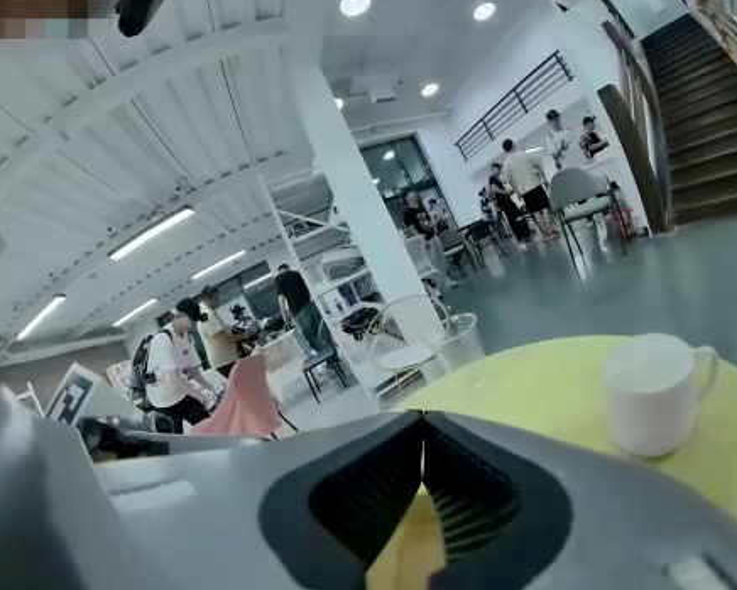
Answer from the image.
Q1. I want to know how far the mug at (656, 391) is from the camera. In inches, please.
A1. 4.4 in.

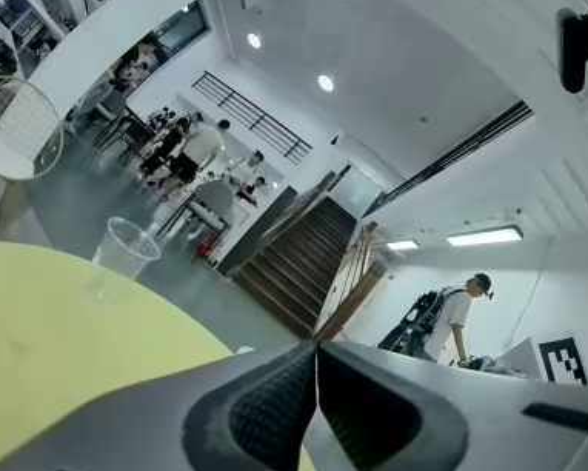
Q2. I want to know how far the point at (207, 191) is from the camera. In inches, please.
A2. 81.8 in.

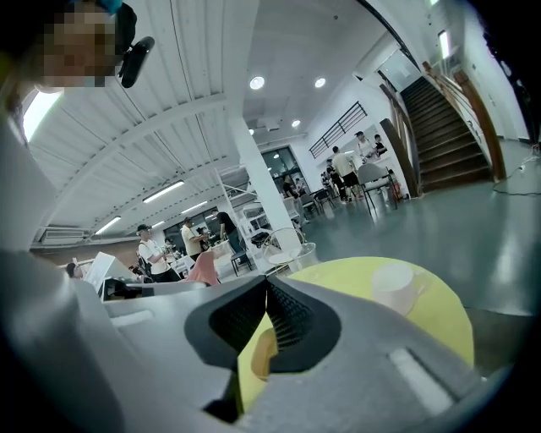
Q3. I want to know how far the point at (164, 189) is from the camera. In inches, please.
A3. 100.7 in.

